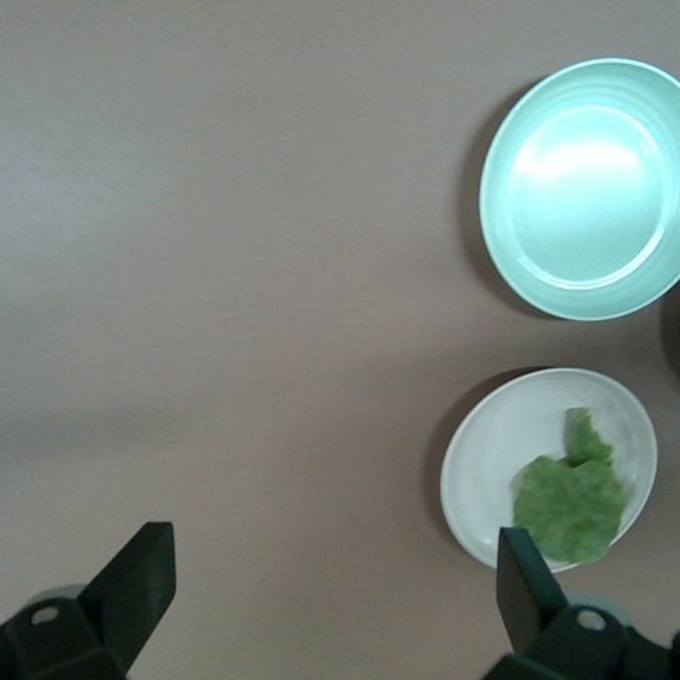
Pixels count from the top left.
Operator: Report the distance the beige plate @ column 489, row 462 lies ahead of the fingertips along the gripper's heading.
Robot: approx. 32.6 centimetres
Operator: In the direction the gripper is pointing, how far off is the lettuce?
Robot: approx. 32.8 centimetres
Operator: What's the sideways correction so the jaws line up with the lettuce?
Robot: 19.3 centimetres to the right
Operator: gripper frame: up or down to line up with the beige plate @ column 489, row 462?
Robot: down
